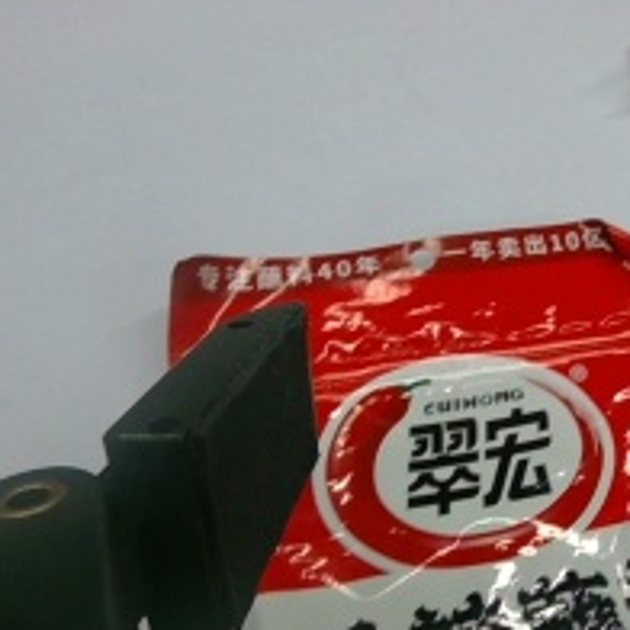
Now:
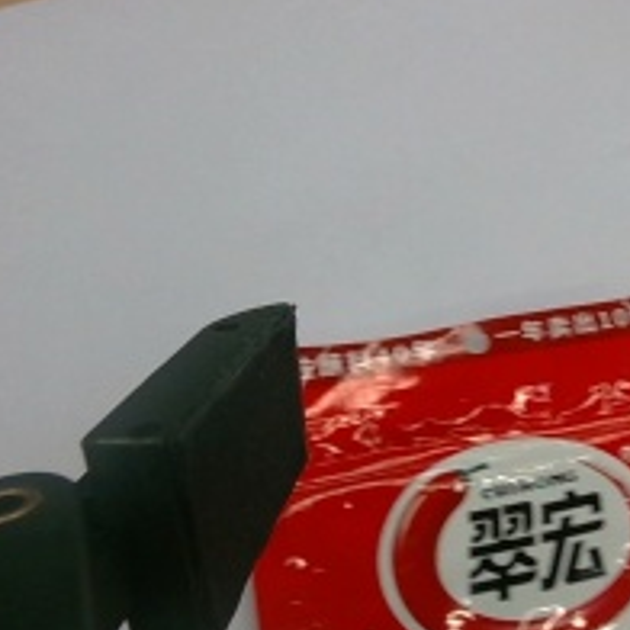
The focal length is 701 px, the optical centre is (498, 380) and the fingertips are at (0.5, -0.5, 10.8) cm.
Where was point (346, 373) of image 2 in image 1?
[284, 286]
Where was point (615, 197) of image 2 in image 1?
[572, 131]
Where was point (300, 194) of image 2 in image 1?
[248, 118]
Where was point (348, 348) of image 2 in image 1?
[288, 262]
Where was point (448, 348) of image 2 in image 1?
[392, 265]
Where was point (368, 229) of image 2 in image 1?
[316, 152]
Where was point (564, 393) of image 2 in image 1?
[512, 313]
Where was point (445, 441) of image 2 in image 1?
[385, 357]
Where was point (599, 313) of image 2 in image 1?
[551, 235]
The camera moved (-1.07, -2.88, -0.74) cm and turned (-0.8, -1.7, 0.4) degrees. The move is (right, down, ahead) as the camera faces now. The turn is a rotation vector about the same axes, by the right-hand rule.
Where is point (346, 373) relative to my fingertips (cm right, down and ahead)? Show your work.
In image 1: (284, 286)
Lens distortion: small
Corrected for the turn = (284, 286) rotated by (0.8, 1.7, -0.4) degrees = (305, 278)
Shift in y = 278 - 373 = -95 px
Pixels from centre = 278 - 380 = -102 px
Depth = (focal length × move down - pixels from centre × move ahead) / shift = (701 × (-2.88) - (-102) × (-0.74)) / (-95) = (-2018.88 - 75.48) / (-95) = -2094.36 / (-95) = 22.0 cm
Right of the camera = (x - centre x) × depth / focal length = (346 - 498) × 22.0 / 701 = -4.8 cm
Down from the camera = (y - centre y) × depth / focal length = (373 - 380) × 22.0 / 701 = -0.2 cm
Offset = (right, down, depth) - fingertips = (-4.8, -0.2, 22.0) - (0.5, -0.5, 10.8) = (-5.3, 0.3, 11.2) cm
Would closing now pinch that exact spot? no
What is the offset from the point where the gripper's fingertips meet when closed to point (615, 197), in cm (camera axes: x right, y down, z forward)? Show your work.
In image 1: (572, 131)
Lens distortion: small
Corrected for the turn = (572, 131) rotated by (0.8, 1.7, -0.4) degrees = (592, 118)
Shift in y = 118 - 197 = -79 px
Pixels from centre = 118 - 380 = -262 px
Depth = (focal length × move down - pixels from centre × move ahead) / shift = (701 × (-2.88) - (-262) × (-0.74)) / (-79) = (-2018.88 - 193.88) / (-79) = -2212.76 / (-79) = 28.0 cm
Right of the camera = (x - centre x) × depth / focal length = (615 - 498) × 28.0 / 701 = 4.7 cm
Down from the camera = (y - centre y) × depth / focal length = (197 - 380) × 28.0 / 701 = -7.3 cm
Offset = (right, down, depth) - fingertips = (4.7, -7.3, 28.0) - (0.5, -0.5, 10.8) = (4.2, -6.8, 17.2) cm
Would closing now pinch that exact spot? no
